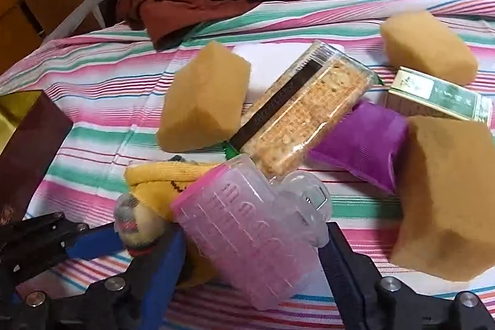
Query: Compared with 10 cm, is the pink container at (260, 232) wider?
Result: No
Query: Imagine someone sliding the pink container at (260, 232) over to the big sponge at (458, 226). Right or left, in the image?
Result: Right
